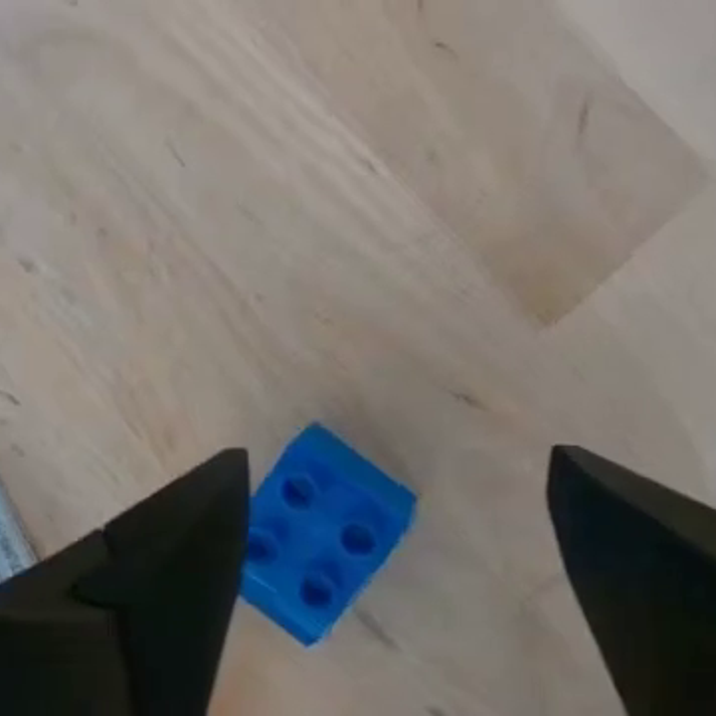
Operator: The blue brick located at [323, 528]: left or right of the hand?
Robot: left
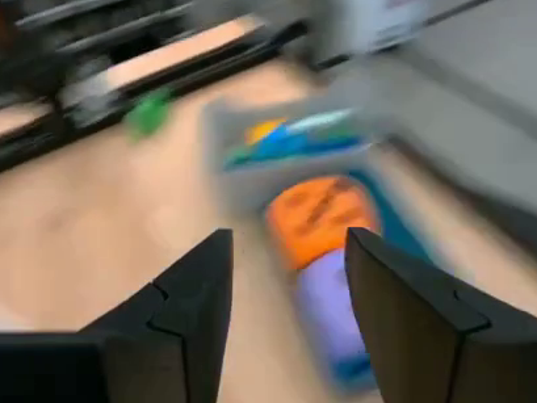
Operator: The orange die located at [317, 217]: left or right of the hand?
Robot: right
